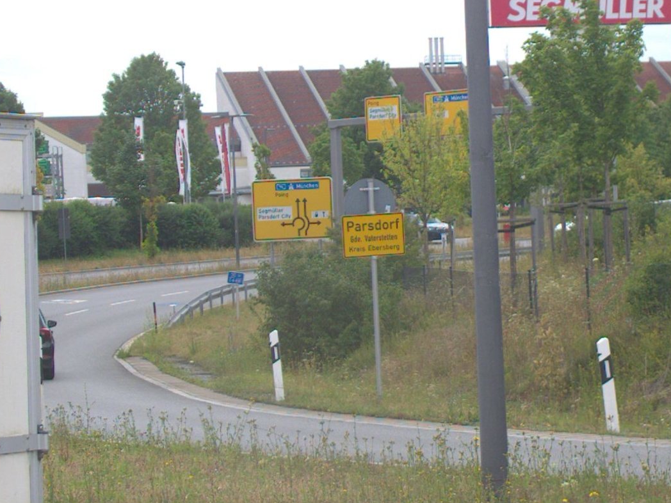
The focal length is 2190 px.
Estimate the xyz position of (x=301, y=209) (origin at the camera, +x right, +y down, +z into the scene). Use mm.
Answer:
(-1127, -1372, 72018)

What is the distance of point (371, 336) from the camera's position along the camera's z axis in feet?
142

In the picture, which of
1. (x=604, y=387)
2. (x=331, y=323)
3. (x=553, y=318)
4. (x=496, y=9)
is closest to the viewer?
(x=496, y=9)

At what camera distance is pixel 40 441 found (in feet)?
26.8

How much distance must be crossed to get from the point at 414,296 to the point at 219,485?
29.4 meters

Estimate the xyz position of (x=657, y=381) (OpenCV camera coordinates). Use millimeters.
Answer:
(4253, 1708, 29027)

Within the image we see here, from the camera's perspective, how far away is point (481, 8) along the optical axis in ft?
38.9

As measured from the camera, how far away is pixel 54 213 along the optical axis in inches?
325

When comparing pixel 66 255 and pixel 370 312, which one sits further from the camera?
pixel 370 312

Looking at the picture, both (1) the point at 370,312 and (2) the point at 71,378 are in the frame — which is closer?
(2) the point at 71,378

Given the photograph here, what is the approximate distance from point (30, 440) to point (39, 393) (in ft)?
0.59

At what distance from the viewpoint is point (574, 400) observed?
1102 inches

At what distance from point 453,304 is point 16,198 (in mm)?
36400

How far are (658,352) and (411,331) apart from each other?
14.1 meters

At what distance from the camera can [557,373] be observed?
30160mm

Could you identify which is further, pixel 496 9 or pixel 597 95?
pixel 597 95

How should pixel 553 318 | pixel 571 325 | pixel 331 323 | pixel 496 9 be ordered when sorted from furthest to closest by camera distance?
1. pixel 331 323
2. pixel 553 318
3. pixel 571 325
4. pixel 496 9

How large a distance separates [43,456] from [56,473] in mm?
98

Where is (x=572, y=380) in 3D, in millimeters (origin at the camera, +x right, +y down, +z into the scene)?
(3252, 1758, 30131)

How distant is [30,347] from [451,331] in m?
33.3

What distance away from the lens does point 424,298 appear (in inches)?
1739

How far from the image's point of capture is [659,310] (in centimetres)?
3161

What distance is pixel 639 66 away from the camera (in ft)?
144
